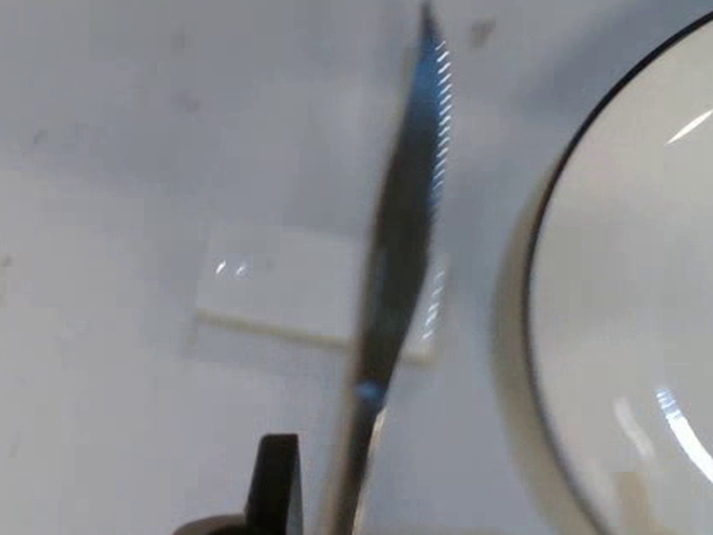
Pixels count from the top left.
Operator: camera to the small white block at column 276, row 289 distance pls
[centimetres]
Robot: about 30.0 cm
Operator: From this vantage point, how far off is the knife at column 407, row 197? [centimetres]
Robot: about 30.4 cm
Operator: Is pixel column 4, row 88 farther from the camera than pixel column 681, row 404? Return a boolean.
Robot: true
